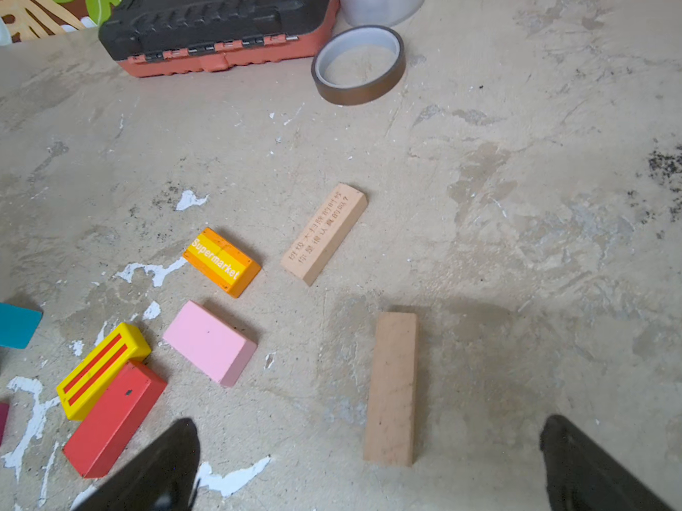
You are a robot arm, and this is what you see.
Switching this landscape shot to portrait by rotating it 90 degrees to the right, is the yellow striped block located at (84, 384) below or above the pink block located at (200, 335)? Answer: Above.
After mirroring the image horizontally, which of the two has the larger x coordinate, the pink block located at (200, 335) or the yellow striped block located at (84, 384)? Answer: The yellow striped block.
